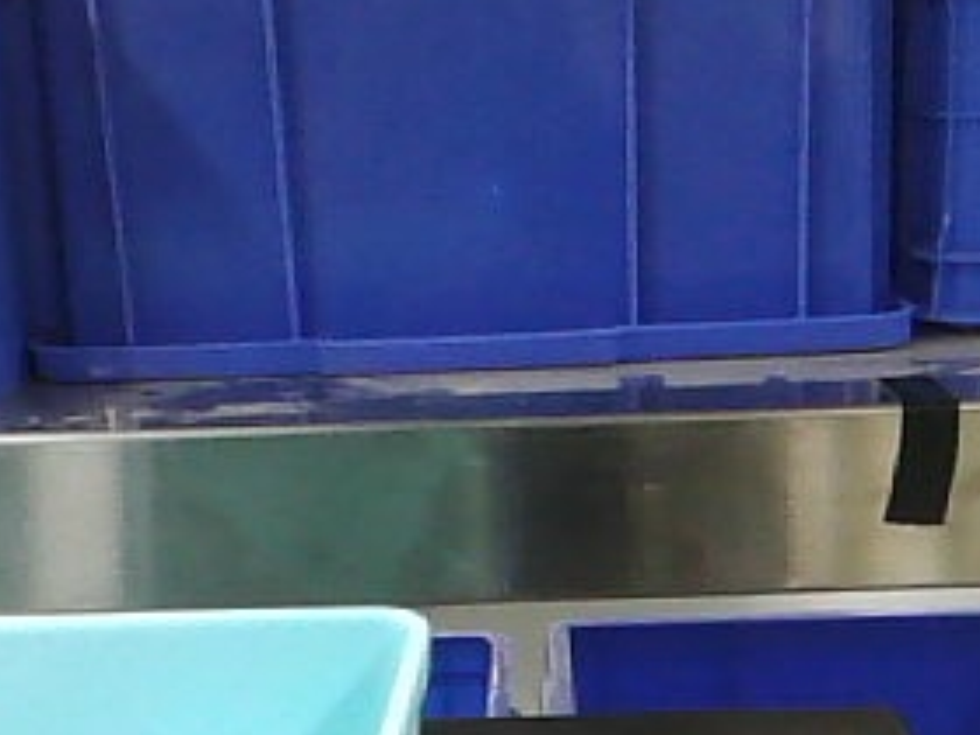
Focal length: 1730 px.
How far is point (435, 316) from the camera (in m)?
0.689
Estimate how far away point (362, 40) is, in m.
0.665
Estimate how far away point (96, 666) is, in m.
0.364
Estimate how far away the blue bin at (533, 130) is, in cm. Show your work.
Real span ≈ 32.1 cm
Edge pixels: (57, 155), (886, 113)
Apparent span = √((886 − 57)² + (155 − 113)²) = 830 px
Distance from the camera = focal length × real span ÷ apparent span = 1730 × 32.1 ÷ 830 = 66.9 cm
